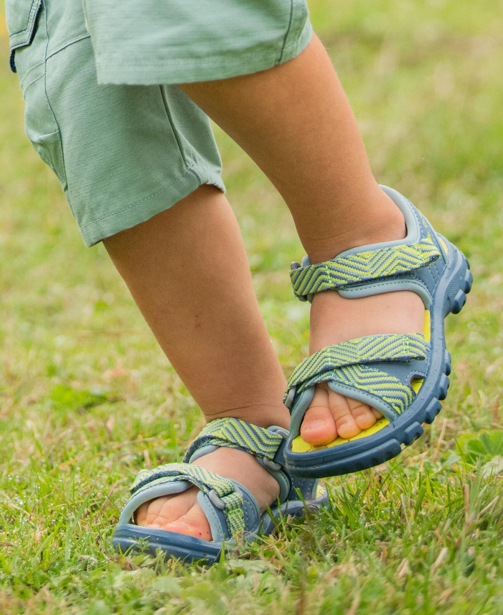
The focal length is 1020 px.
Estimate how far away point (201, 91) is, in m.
0.49
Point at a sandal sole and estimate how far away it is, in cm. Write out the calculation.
Position in the image: (197, 545)
Edge pixels: (119, 550), (326, 500)
Apparent size = √((326 − 119)² + (550 − 500)²) = 213 px
Actual size ≈ 10.8 cm
Depth = focal length × actual size / apparent size = 1020 × 10.8 / 213 = 51.7 cm
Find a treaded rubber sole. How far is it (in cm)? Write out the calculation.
Position in the image: (410, 417)
Edge pixels: (338, 475), (471, 274)
Apparent size = √((471 − 338)² + (475 − 274)²) = 241 px
Actual size ≈ 12.3 cm
Depth = focal length × actual size / apparent size = 1020 × 12.3 / 241 = 52.1 cm
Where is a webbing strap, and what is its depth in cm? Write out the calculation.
Position in the image: (363, 267)
Edge pixels: (292, 283), (438, 250)
Apparent size = √((438 − 292)² + (283 − 250)²) = 150 px
Actual size ≈ 8.0 cm
Depth = focal length × actual size / apparent size = 1020 × 8.0 / 150 = 54.4 cm
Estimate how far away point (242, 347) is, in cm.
59.6
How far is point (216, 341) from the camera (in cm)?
58.9
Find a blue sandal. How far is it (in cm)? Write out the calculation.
Position in the image: (380, 356)
Edge pixels: (336, 474), (424, 218)
Apparent size = √((424 − 336)² + (474 − 218)²) = 271 px
Actual size ≈ 14.3 cm
Depth = focal length × actual size / apparent size = 1020 × 14.3 / 271 = 53.8 cm
